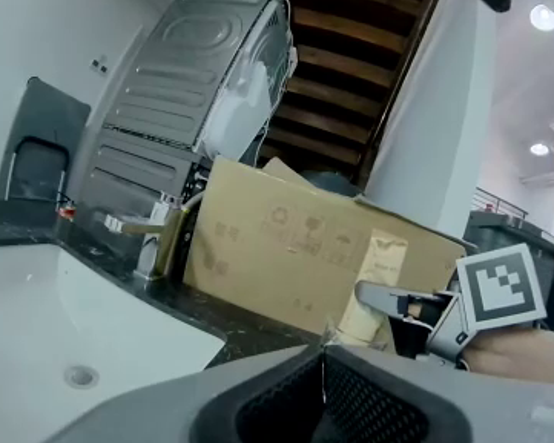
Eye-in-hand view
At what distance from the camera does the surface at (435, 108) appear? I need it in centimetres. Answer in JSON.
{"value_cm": 86.6}
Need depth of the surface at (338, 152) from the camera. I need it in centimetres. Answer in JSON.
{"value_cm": 223.1}
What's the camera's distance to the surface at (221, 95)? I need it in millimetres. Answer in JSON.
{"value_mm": 794}
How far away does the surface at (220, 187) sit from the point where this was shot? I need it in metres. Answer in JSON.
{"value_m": 0.460}
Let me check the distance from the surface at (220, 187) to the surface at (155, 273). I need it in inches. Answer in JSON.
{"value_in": 8.4}
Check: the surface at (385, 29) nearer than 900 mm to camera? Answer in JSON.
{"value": false}
